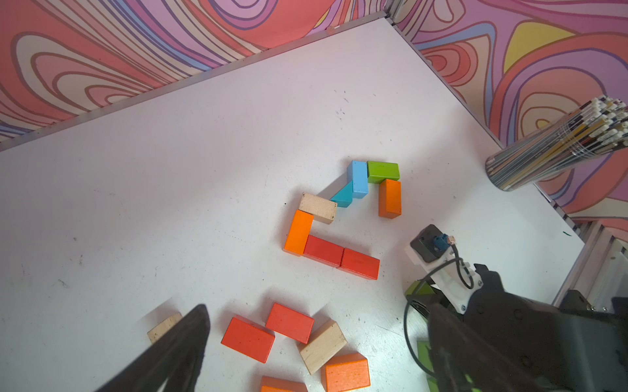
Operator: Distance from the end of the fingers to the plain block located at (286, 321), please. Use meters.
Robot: Approx. 0.224 m
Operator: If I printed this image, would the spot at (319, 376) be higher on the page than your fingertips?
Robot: No
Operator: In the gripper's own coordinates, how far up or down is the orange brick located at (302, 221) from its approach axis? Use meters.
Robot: 0.100 m down
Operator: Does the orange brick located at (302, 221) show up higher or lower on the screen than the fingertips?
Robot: Higher
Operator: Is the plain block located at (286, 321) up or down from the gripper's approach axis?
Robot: Down
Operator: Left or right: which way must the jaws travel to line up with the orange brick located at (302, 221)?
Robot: Left
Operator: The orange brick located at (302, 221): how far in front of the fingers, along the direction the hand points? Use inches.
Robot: Approx. 8.6 in
